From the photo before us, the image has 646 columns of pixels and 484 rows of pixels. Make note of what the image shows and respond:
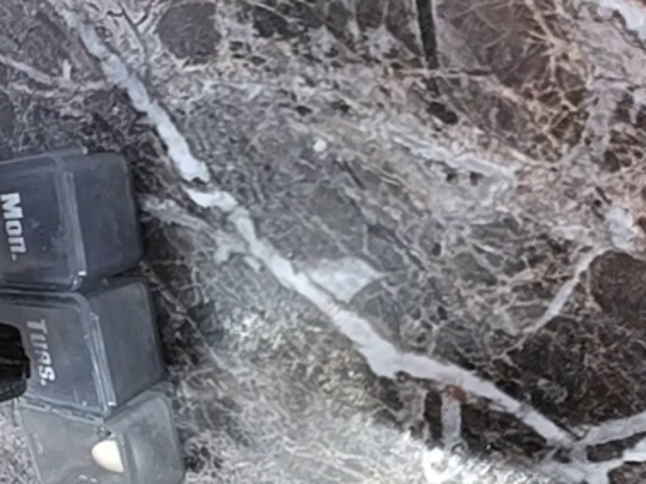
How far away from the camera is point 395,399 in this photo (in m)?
0.110

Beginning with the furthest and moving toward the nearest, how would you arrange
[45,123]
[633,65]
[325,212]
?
[45,123], [325,212], [633,65]

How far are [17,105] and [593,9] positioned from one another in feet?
0.449

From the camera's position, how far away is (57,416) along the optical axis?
12.1cm

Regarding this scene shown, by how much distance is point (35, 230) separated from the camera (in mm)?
110

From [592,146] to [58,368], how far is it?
0.369ft

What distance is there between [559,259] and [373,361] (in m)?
0.040

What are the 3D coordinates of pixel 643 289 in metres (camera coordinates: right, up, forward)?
(0.053, -0.008, 0.087)

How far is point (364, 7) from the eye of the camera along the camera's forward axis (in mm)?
97

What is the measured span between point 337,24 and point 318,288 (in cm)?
4.9

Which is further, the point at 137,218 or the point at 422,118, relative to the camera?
the point at 137,218

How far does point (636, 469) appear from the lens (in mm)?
92

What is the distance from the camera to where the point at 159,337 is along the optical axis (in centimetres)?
13.1

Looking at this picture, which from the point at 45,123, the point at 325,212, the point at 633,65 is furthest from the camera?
the point at 45,123

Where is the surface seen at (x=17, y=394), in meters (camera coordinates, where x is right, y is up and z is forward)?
(-0.067, -0.034, 0.115)

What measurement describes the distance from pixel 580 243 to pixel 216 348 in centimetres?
7.8

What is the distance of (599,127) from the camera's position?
3.35 inches

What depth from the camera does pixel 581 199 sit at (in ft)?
0.291

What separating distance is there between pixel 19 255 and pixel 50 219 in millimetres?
14

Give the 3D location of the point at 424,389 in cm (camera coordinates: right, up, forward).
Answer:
(1.9, -2.8, 10.7)

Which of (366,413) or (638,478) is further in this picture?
(366,413)

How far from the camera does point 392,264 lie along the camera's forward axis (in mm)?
105
